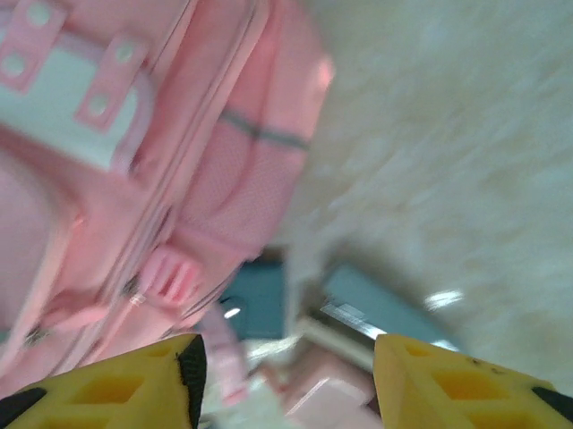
Seen from the camera, point (234,364) lies further off than point (423,179) by about 4.6 cm.
Point (401,332) sits 28.1 cm from the camera.
Looking through the camera, point (263,231) is about 24.5 cm away.
Along the camera's viewing axis, point (241,248) is 24.4 cm out.
Measured in 3D, the distance from point (525,287) to point (263,231) is 23.4 cm.
The estimated depth of point (525,287) from the camera is 30.0 cm.
From the viewpoint of this photo, point (448,193) is 29.4 cm away.
